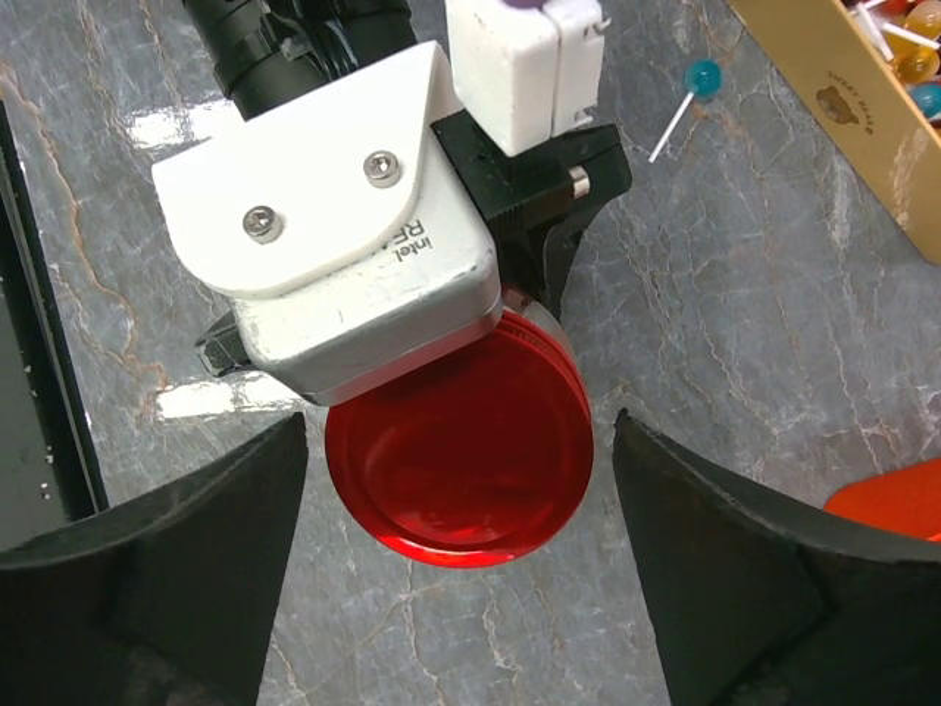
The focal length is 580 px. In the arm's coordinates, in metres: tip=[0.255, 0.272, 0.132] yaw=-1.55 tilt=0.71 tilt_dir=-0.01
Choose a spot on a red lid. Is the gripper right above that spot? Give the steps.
Red lid: pixel (459, 456)
Going straight down, the gripper lands at: (460, 434)
Error right in the picture ≈ -0.001 m
Error up in the picture ≈ 0.000 m
Picture right, in the arm's axes = (cos(yaw), sin(yaw)) = (cos(-1.55), sin(-1.55)) = (0.021, -1.000)
Picture up, in the arm's axes = (-sin(yaw), cos(yaw)) = (1.000, 0.021)
Move = error right · picture right + error up · picture up = -0.001 · (0.021, -1.000) + 0.000 · (1.000, 0.021) = (0.000, 0.001) m
Goal = tip + move = (0.255, 0.272) + (0.000, 0.001) = (0.255, 0.273) m
Length of the move = √(0.000² + 0.001²) = 0.001 m
Lined up (within 0.02 m)? 0.001 < 0.02, so yes
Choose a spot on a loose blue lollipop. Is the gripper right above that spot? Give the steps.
Loose blue lollipop: pixel (703, 77)
Going straight down, the gripper lands at: (460, 434)
Error right in the picture ≈ 0.104 m
Error up in the picture ≈ 0.121 m
Picture right, in the arm's axes = (cos(yaw), sin(yaw)) = (cos(-1.55), sin(-1.55)) = (0.021, -1.000)
Picture up, in the arm's axes = (-sin(yaw), cos(yaw)) = (1.000, 0.021)
Move = error right · picture right + error up · picture up = 0.104 · (0.021, -1.000) + 0.121 · (1.000, 0.021) = (0.123, -0.101) m
Goal = tip + move = (0.255, 0.272) + (0.123, -0.101) = (0.378, 0.171) m
Length of the move = √(0.123² + (-0.101)²) = 0.159 m
Lined up (within 0.02 m)? 0.159 ≥ 0.02, so no
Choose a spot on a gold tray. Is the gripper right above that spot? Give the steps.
Gold tray: pixel (868, 103)
Going straight down, the gripper lands at: (460, 434)
Error right in the picture ≈ 0.157 m
Error up in the picture ≈ 0.104 m
Picture right, in the arm's axes = (cos(yaw), sin(yaw)) = (cos(-1.55), sin(-1.55)) = (0.021, -1.000)
Picture up, in the arm's axes = (-sin(yaw), cos(yaw)) = (1.000, 0.021)
Move = error right · picture right + error up · picture up = 0.157 · (0.021, -1.000) + 0.104 · (1.000, 0.021) = (0.107, -0.155) m
Goal = tip + move = (0.255, 0.272) + (0.107, -0.155) = (0.362, 0.117) m
Length of the move = √(0.107² + (-0.155)²) = 0.188 m
Lined up (within 0.02 m)? 0.188 ≥ 0.02, so no
